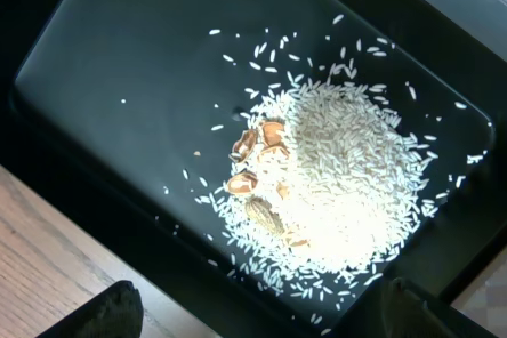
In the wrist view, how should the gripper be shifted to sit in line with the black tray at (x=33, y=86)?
Left by 13.8 centimeters, then up by 1.8 centimeters.
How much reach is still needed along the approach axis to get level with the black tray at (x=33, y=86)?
About 15.4 centimeters.
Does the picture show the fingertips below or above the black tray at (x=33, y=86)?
Below.
